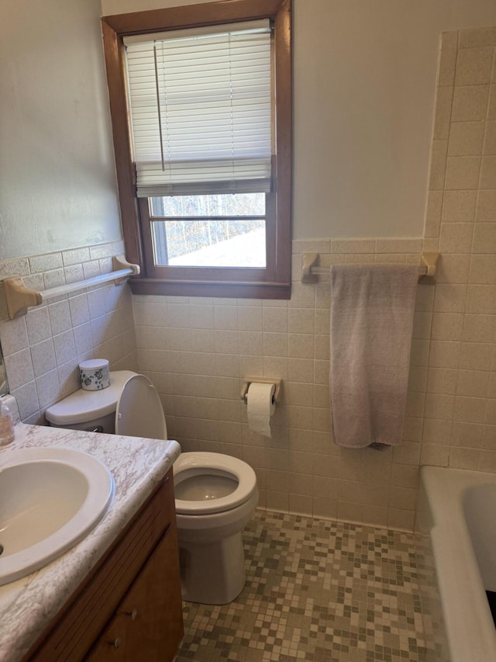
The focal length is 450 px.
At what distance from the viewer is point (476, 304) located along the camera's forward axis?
1.77 metres

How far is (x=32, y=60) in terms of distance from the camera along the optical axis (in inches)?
59.2

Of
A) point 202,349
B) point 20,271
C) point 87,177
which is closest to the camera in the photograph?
point 20,271

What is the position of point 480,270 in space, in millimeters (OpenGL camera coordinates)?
(892, 232, -1736)

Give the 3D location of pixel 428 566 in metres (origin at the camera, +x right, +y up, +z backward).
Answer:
(0.65, -0.85, -1.63)

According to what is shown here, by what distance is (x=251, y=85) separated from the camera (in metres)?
1.80

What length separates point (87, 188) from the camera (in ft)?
5.96

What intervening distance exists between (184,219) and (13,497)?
4.35 feet

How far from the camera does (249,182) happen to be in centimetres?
190

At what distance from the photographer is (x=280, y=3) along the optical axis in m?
1.67

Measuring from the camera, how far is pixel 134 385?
1729 mm

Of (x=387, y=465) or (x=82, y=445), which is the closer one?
(x=82, y=445)

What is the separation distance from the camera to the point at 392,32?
162 cm

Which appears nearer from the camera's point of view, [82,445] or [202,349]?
[82,445]

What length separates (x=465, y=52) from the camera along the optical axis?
157 cm

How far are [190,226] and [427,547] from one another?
5.40ft

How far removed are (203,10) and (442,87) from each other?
37.3 inches

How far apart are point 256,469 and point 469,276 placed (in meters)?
1.31

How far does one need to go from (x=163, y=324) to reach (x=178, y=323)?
0.08 meters

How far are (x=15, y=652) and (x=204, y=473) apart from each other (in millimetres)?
1241

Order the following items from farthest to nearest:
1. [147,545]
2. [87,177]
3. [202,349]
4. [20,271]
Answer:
[202,349]
[87,177]
[20,271]
[147,545]

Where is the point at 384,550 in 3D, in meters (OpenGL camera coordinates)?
(0.61, -0.98, -2.02)

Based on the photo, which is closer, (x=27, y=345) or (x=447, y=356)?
(x=27, y=345)
